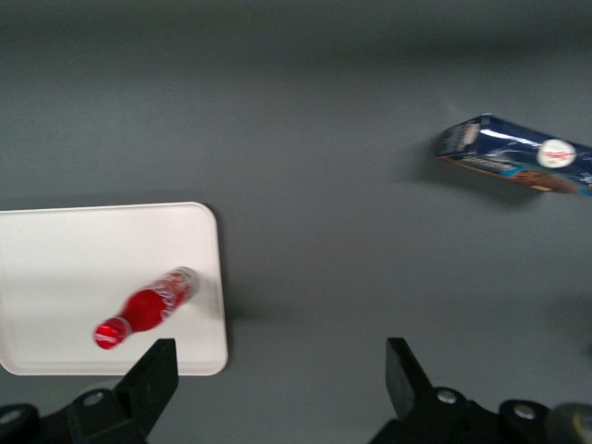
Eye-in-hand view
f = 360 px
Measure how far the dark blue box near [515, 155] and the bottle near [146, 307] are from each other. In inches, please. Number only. 17.1
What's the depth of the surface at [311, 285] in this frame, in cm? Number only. 52.5
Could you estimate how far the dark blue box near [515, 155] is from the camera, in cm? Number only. 36.8
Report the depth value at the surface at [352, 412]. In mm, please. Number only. 545
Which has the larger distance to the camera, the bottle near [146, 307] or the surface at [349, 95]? surface at [349, 95]
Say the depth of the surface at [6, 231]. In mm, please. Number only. 544
